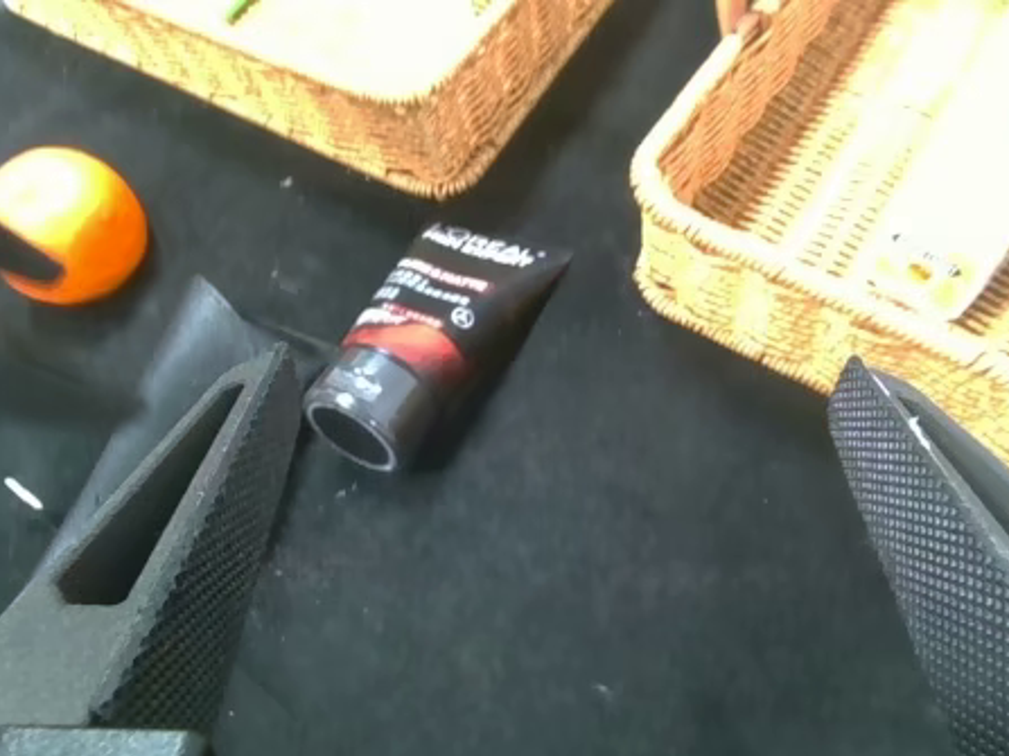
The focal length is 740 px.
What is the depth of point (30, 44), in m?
0.479
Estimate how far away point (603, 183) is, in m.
0.351
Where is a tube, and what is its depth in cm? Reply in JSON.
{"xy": [436, 330], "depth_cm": 29.5}
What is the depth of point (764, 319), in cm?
27.6
